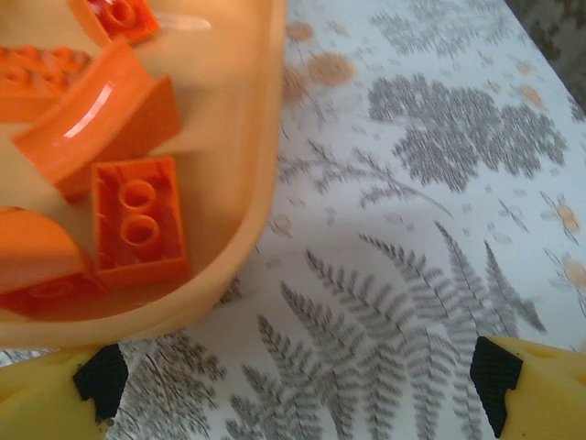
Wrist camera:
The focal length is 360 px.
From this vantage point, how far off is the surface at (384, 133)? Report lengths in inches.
The depth is 8 inches.

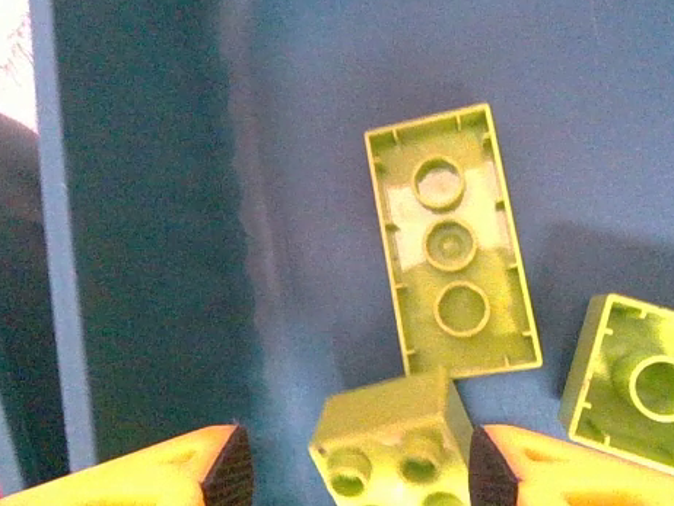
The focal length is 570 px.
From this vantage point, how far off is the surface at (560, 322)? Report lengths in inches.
The depth is 6 inches.

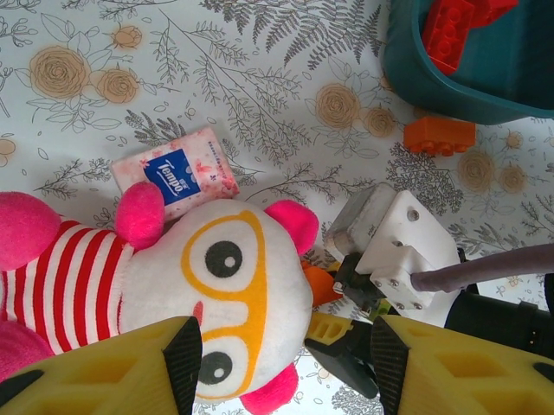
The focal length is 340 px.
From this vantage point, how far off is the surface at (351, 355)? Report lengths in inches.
The depth is 7 inches.

